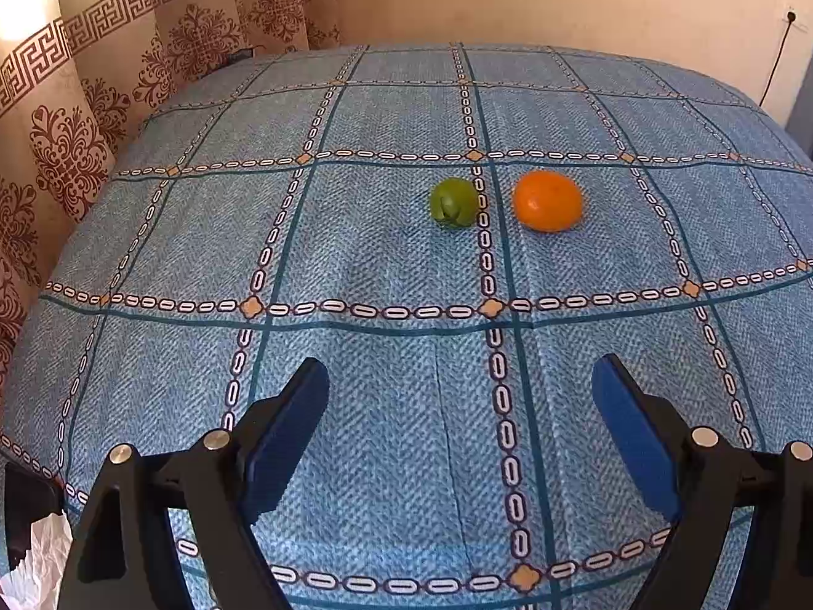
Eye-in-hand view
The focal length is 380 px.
Does the green fruit at pixel (x=455, y=196) measure less than 6.7cm from side to side?
Options: No | Yes
=> Yes
How wide is the orange fruit at pixel (x=548, y=202), for grasping purposes?
Options: 2.3cm | 4.1cm
=> 4.1cm
What is the depth value of the blue checked bedspread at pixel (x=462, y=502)?
Options: 4.4cm | 12.9cm | 7.5cm
=> 12.9cm
